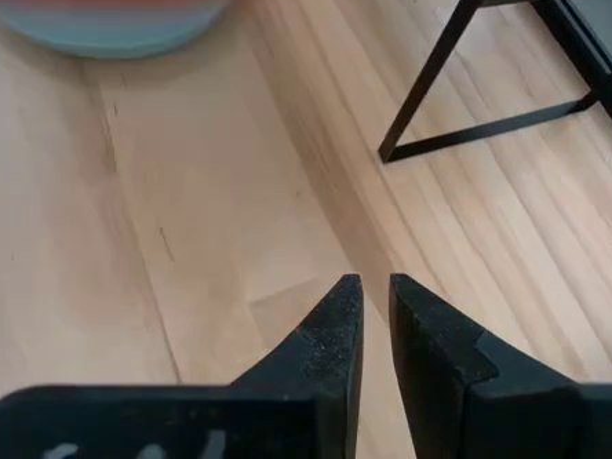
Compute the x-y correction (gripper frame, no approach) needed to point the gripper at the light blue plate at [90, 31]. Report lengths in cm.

left by 17.7 centimetres and up by 6.6 centimetres

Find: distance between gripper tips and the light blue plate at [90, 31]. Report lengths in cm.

approximately 29.5 centimetres

